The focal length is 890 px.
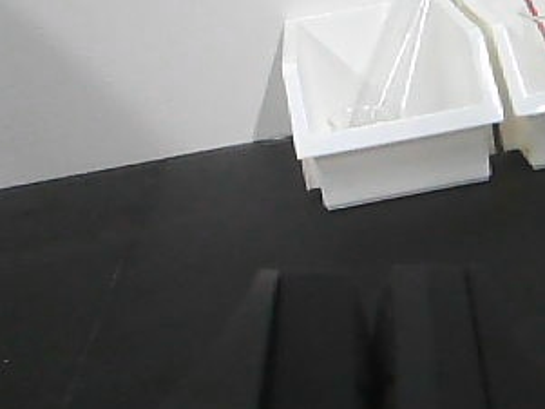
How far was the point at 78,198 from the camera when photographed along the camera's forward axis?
823 millimetres

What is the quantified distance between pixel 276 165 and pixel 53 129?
22.6 cm

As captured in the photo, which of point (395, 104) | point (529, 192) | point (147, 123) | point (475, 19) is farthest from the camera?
point (147, 123)

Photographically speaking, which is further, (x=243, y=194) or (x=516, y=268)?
(x=243, y=194)

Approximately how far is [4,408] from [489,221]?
0.317 metres

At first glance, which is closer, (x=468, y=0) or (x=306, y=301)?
(x=306, y=301)

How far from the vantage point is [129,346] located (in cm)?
56.1

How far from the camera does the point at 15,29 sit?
2.750ft

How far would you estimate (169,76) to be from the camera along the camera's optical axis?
0.853m

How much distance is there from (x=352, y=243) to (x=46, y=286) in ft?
0.720

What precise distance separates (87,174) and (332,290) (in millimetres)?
790

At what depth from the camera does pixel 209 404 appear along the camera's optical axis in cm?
9.0

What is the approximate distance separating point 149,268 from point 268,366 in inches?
22.30

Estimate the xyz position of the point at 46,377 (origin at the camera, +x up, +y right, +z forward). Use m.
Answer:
(-0.097, -0.127, 0.548)

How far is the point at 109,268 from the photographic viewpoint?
671 millimetres

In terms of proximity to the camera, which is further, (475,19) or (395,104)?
(395,104)

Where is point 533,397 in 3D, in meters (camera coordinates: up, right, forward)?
(-0.019, 0.025, 0.088)

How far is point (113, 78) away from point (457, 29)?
339 millimetres

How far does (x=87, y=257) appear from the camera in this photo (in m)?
0.697

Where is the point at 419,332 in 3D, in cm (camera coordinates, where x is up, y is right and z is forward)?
(-1.4, 1.6, 9.8)

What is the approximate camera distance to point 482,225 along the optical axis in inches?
23.62

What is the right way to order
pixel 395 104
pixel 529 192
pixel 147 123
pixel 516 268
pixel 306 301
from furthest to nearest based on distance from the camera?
pixel 147 123 > pixel 395 104 > pixel 529 192 > pixel 516 268 > pixel 306 301

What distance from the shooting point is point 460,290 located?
10.6 centimetres
